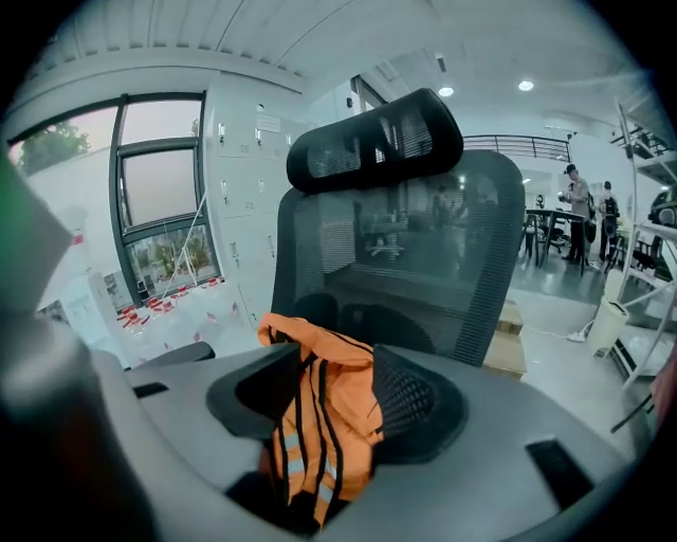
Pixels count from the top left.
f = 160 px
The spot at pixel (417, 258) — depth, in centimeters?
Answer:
Around 23 centimeters.
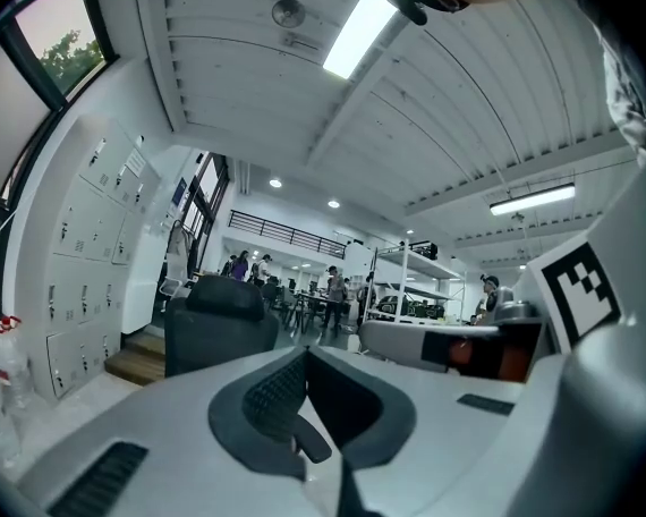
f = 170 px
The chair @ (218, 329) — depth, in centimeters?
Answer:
Around 64 centimeters.
